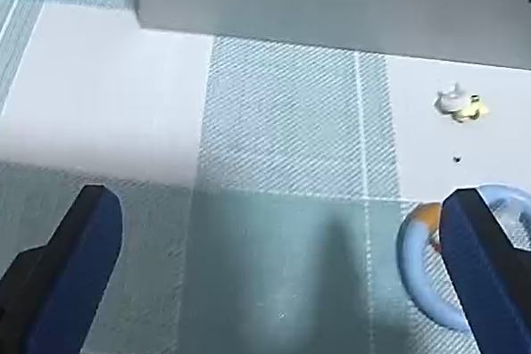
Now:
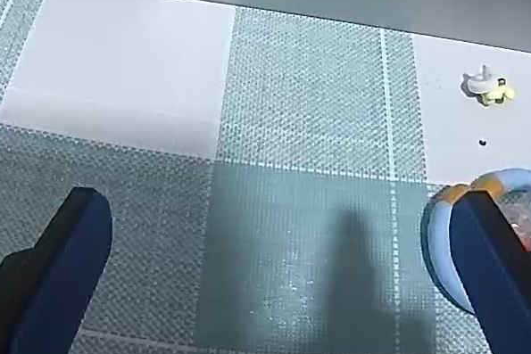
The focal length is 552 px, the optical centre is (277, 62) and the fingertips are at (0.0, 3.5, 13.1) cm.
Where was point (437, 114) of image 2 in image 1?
[410, 134]
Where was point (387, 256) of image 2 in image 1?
[362, 273]
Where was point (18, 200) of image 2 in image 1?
[10, 232]
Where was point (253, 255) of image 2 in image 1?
[233, 275]
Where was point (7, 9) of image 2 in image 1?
out of view
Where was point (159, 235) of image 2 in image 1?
[142, 261]
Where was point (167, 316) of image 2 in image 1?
[151, 334]
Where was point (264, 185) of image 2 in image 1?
[242, 208]
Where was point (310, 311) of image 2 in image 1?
[291, 325]
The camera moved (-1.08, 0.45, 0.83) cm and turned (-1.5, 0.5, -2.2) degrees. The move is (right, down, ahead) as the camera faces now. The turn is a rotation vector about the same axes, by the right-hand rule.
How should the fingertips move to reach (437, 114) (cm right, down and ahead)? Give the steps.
Same point in image 1: (410, 134)
Lens distortion: small
Without the rotation = (410, 134) rotated by (1.5, -0.5, 2.2) degrees = (402, 124)
Shift in x = 402 − 437 = -35 px
Pixels from centre = 402 − 277 = 125 px
Depth = (focal length × move right − pixels from centre × move ahead) / shift = (552 × (-1.08) − 125 × 0.83) / (-35) = (-596.16 − 103.75) / (-35) = -699.91 / (-35) = 20.0 cm
Right of the camera ≈ 6.0 cm
Down from the camera ≈ 2.0 cm
From the fingertips = (right, down, depth) − fingertips = (6.0, 2.0, 20.0) − (0.0, 3.5, 13.1) = (6.0, -1.5, 6.9) cm
Between the fingers? no
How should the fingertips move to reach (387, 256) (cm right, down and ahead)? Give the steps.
Same point in image 1: (362, 273)
Lens distortion: noticeable, but triangulation still works here
Without the rotation = (362, 273) rotated by (1.5, -0.5, 2.2) degrees = (348, 259)
Shift in x = 348 − 387 = -39 px
Pixels from centre = 348 − 277 = 71 px
Depth = (focal length × move right − pixels from centre × move ahead) / shift = (552 × (-1.08) − 71 × 0.83) / (-39) = (-596.16 − 58.93) / (-39) = -655.09 / (-39) = 16.8 cm
Right of the camera ≈ 3.6 cm
Down from the camera ≈ 6.3 cm
From the fingertips = (right, down, depth) − fingertips = (3.6, 6.3, 16.8) − (0.0, 3.5, 13.1) = (3.6, 2.8, 3.7) cm
Between the fingers? no
